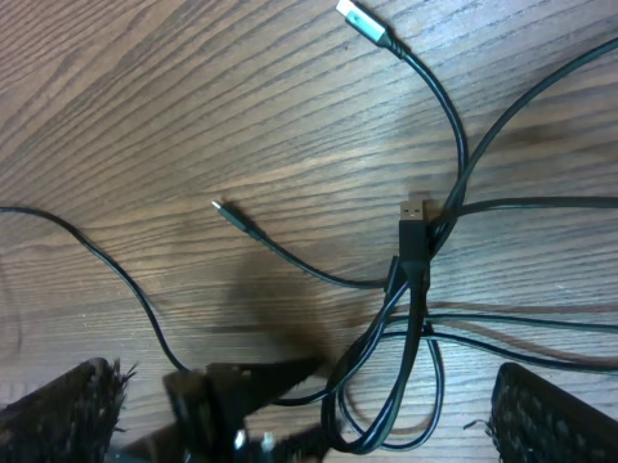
- Find how much deeper point x=362, y=383 is than point x=431, y=84 in this image. [inches] Leave out the unit.
= 4
- What is the distance between the camera and point x=133, y=425? [inches] Leave out the unit.
= 18
- At what distance from the camera does point x=589, y=147 appear? [inches] Leave out the unit.
= 8
